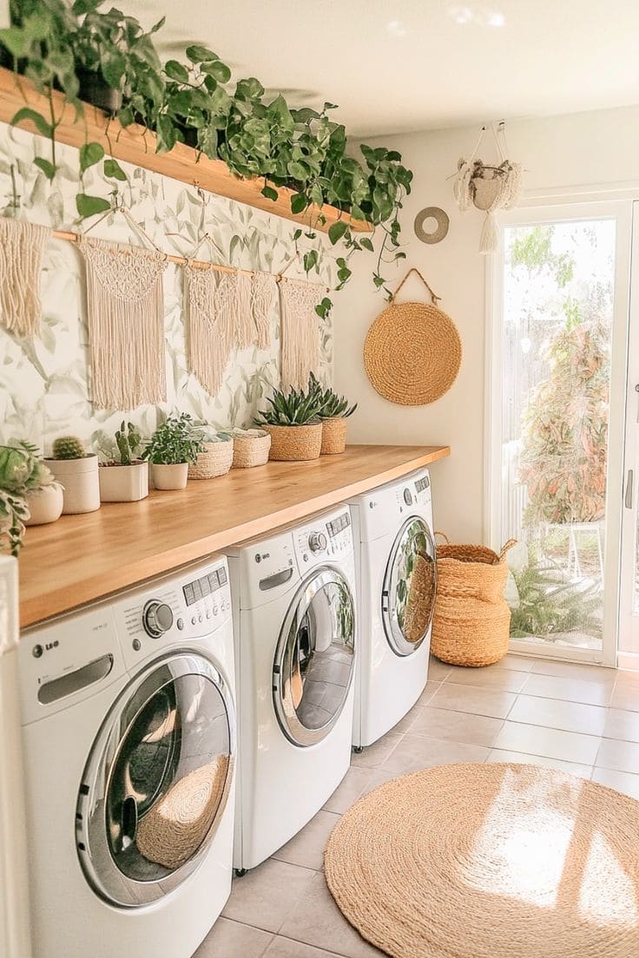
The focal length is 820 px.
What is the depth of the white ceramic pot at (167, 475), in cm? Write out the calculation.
Edges: (150, 477), (188, 477)
True size ≈ 11.7 cm
Size in pixels = 188 - 150 = 38 px
Depth = focal length * true size / size in pixels = 820 * 11.7 / 38 = 252.5 cm
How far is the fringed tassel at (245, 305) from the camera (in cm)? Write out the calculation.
Edges: (244, 272), (244, 349)
True size ≈ 29.6 cm
Size in pixels = 349 - 272 = 77 px
Depth = focal length * true size / size in pixels = 820 * 29.6 / 77 = 315.2 cm
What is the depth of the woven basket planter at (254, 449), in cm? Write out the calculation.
Edges: (251, 429), (251, 468)
True size ≈ 14.6 cm
Size in pixels = 468 - 429 = 39 px
Depth = focal length * true size / size in pixels = 820 * 14.6 / 39 = 307.0 cm
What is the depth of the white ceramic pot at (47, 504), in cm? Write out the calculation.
Edges: (46, 485), (46, 525)
True size ≈ 9.8 cm
Size in pixels = 525 - 485 = 40 px
Depth = focal length * true size / size in pixels = 820 * 9.8 / 40 = 200.9 cm
